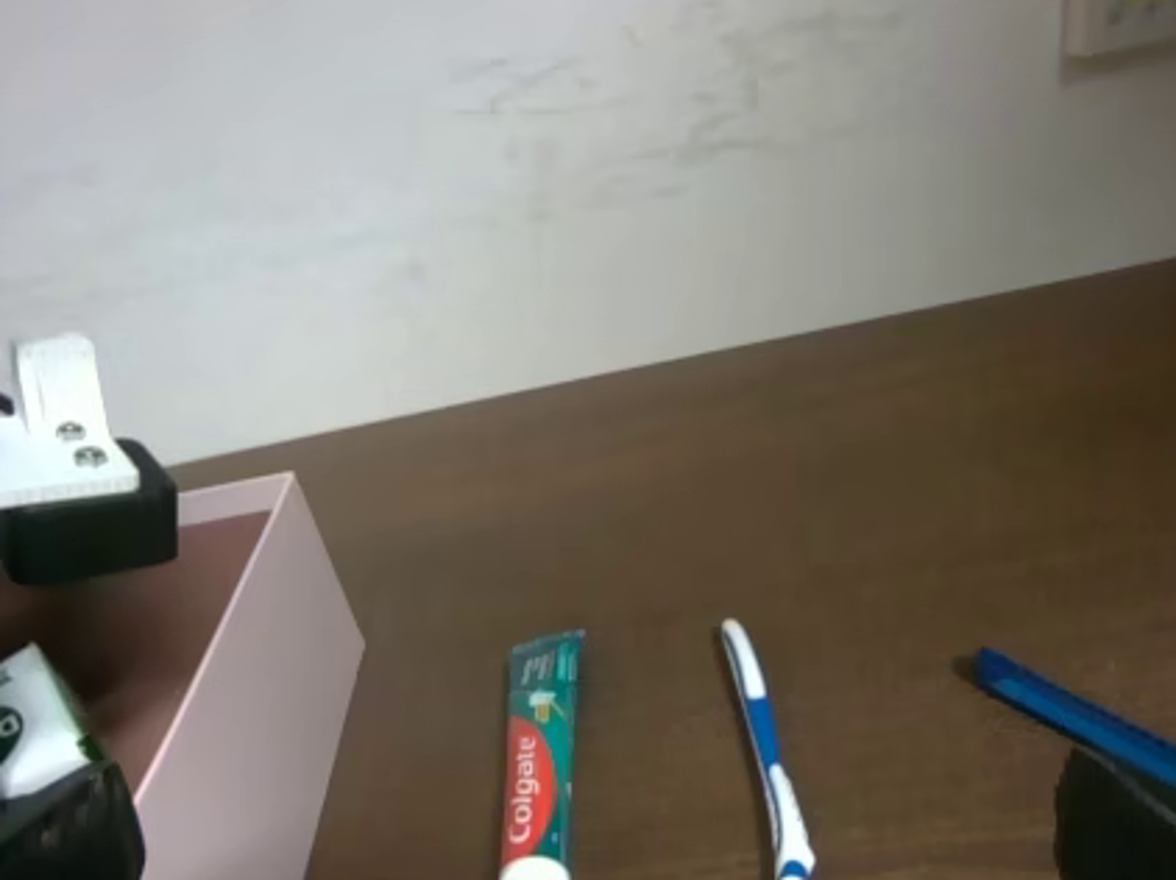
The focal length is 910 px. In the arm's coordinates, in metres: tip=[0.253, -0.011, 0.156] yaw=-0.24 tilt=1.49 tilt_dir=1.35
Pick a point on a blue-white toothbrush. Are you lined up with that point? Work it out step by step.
Blue-white toothbrush: at (792, 853)
Going straight down, the gripper lands: below the picture
Error right in the picture ≈ 0.033 m
Error up in the picture ≈ 0.109 m
Picture right, in the arm's axes = (cos(yaw), sin(yaw)) = (cos(-0.24), sin(-0.24)) = (0.971, -0.238)
Picture up, in the arm's axes = (-sin(yaw), cos(yaw)) = (0.238, 0.971)
Move = error right × picture right + error up × picture up = 0.033 × (0.971, -0.238) + 0.109 × (0.238, 0.971) = (0.058, 0.098) m
New position = tip + move = (0.253, -0.011) + (0.058, 0.098) = (0.311, 0.087) m
Distance to move = √(0.058² + 0.098²) = 0.114 m
Lined up (within 0.02 m)? 0.114 ≥ 0.02, so no
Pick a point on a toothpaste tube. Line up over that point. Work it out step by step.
Toothpaste tube: at (544, 661)
Going straight down, the gripper lands: below the picture
Error right in the picture ≈ -0.045 m
Error up in the picture ≈ 0.211 m
Picture right, in the arm's axes = (cos(yaw), sin(yaw)) = (cos(-0.24), sin(-0.24)) = (0.971, -0.238)
Picture up, in the arm's axes = (-sin(yaw), cos(yaw)) = (0.238, 0.971)
Move = error right × picture right + error up × picture up = -0.045 × (0.971, -0.238) + 0.211 × (0.238, 0.971) = (0.007, 0.216) m
New position = tip + move = (0.253, -0.011) + (0.007, 0.216) = (0.260, 0.205) m
Distance to move = √(0.007² + 0.216²) = 0.216 m
Lined up before moving (within 0.02 m)? 0.216 ≥ 0.02, so no
